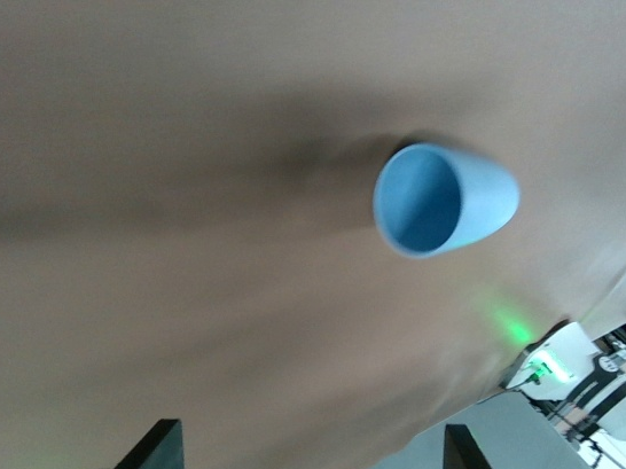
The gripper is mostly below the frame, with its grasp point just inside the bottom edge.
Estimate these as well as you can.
### Along the gripper's pointing direction, would the light-blue cup at (441, 200) lie beyond a 10 cm advance?
yes

### Please tell me how far I should go up or down in the end effector's frame to center on the light-blue cup at (441, 200). (in cm)
up: 10.8 cm

### sideways offset the light-blue cup at (441, 200) vs gripper
(in cm)
right: 8.8 cm

